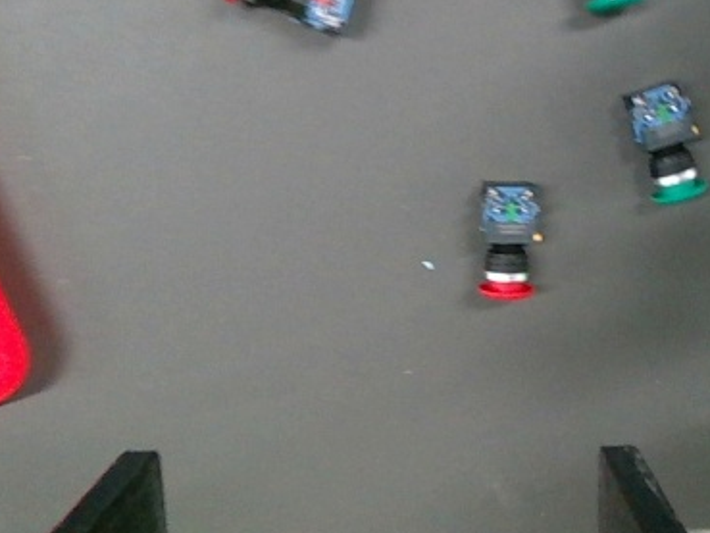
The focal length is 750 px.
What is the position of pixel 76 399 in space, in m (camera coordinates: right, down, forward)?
(-0.196, 0.093, 0.556)

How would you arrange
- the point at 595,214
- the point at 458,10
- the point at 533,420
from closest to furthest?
the point at 458,10, the point at 595,214, the point at 533,420

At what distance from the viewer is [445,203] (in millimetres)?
511

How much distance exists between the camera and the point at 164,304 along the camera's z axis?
0.536 meters

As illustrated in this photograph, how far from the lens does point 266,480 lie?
0.568 meters

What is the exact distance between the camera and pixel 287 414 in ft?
1.820

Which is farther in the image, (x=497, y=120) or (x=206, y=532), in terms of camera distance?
(x=206, y=532)

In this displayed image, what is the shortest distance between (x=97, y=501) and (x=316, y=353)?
0.406m

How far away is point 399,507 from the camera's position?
1.873 ft

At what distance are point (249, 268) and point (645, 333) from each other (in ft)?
0.947

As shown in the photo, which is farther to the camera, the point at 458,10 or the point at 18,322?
the point at 18,322

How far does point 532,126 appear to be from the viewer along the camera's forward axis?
495 millimetres

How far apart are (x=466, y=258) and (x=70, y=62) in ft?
0.963

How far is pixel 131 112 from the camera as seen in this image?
19.80 inches

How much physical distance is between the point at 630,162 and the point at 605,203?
3.3 centimetres

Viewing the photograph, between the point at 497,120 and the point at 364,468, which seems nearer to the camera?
the point at 497,120

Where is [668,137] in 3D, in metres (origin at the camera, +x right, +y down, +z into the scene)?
(0.204, -0.084, 0.463)

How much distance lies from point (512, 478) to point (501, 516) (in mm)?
33

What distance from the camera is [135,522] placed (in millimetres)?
146

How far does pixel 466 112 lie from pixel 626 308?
18.4cm

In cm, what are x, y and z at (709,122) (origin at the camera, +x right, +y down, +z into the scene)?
(24.5, -10.0, 48.9)

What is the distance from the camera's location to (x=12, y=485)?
57.5 centimetres

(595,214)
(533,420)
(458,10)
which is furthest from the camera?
(533,420)
